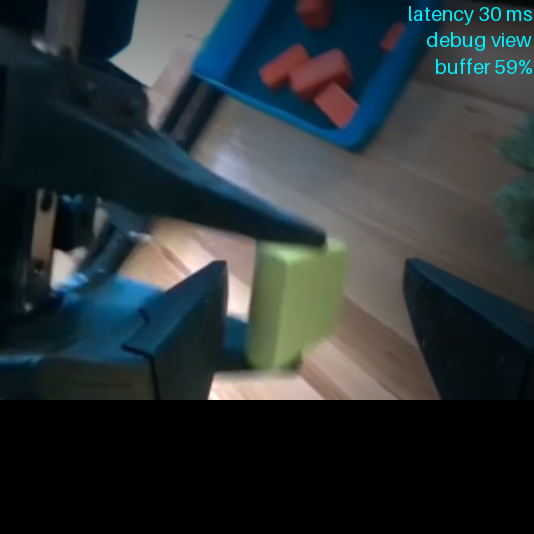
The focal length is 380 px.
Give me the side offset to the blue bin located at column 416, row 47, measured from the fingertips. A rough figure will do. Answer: 5 in right
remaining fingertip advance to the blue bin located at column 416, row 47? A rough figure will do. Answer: Approximately 12 in
